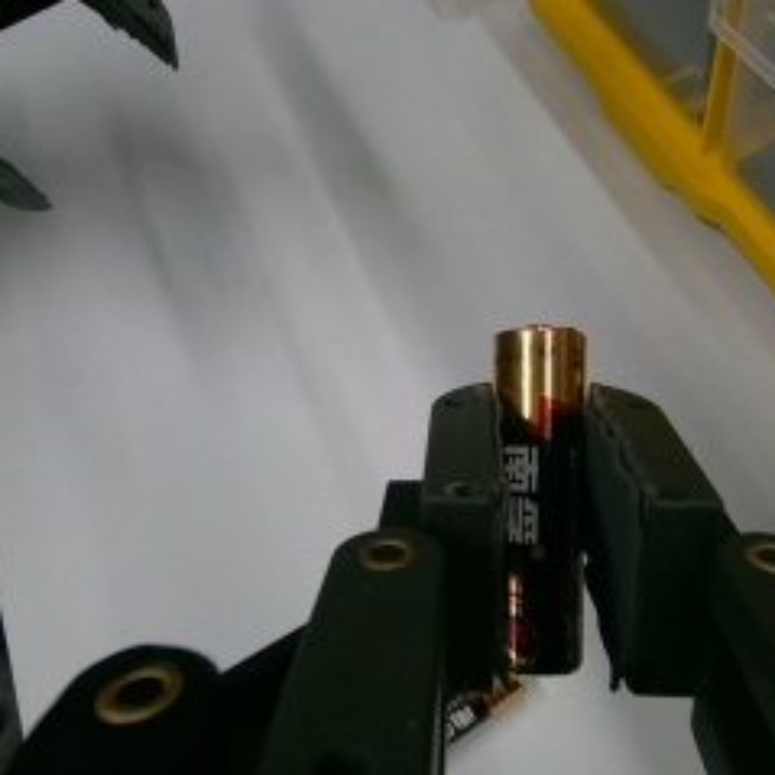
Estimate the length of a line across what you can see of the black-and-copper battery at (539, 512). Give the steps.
Real size ~ 4.6 cm
Edge pixels: (539, 325), (539, 672)
Apparent size = 672 - 325 = 347 px
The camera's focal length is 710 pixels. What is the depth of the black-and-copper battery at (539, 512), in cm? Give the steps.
Distance = focal length * real size / apparent size = 710 * 4.6 / 347 = 9.4 cm
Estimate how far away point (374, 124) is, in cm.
33.1
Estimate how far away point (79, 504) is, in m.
0.28
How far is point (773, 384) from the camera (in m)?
0.25
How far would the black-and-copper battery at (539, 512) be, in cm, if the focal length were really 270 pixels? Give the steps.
Distance = focal length * real size / apparent size = 270 * 4.6 / 347 = 3.6 cm
